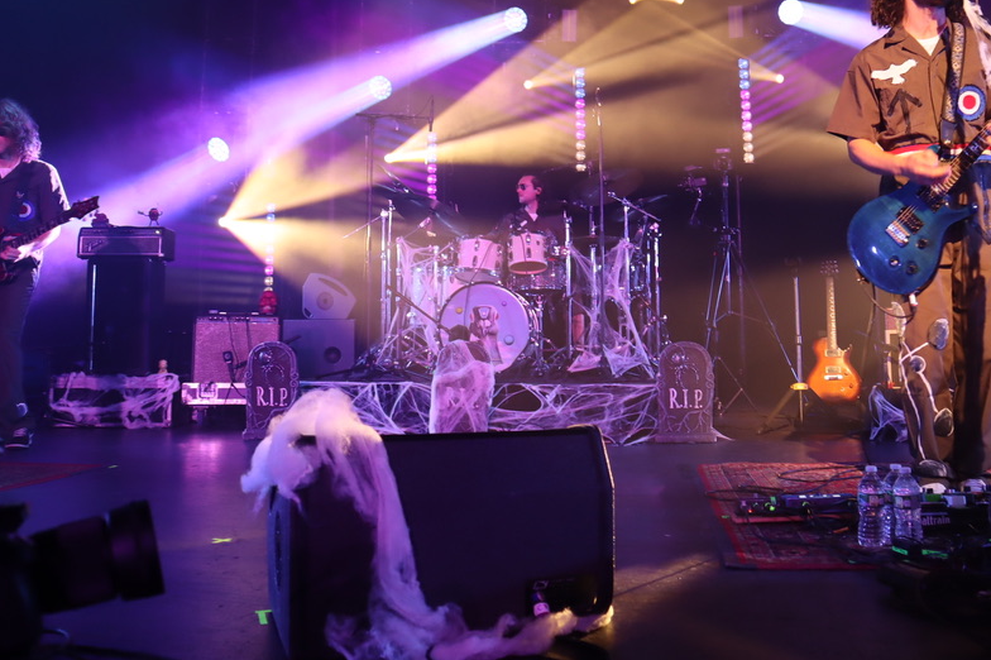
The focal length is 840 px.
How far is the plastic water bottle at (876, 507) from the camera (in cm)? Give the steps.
Endpoints: (873, 465), (874, 550)
Physical span ≈ 29.6 cm
Apparent span = √((874 − 873)² + (550 − 465)²) = 85 px
Depth = focal length × physical span / apparent span = 840 × 29.6 / 85 = 292.5 cm
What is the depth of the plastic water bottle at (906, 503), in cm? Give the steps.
Endpoints: (906, 464), (908, 543)
Physical span ≈ 27.0 cm
Apparent span = √((908 − 906)² + (543 − 464)²) = 79 px
Depth = focal length × physical span / apparent span = 840 × 27.0 / 79 = 287.1 cm
